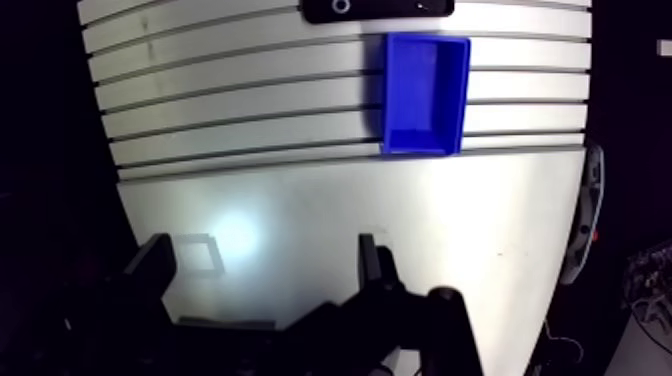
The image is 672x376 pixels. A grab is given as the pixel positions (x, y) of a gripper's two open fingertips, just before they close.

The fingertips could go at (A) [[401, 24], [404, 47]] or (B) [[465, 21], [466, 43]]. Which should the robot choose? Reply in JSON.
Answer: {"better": "A", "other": "finger_hits_object"}

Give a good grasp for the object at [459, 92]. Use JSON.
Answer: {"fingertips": [[437, 78], [476, 76]]}

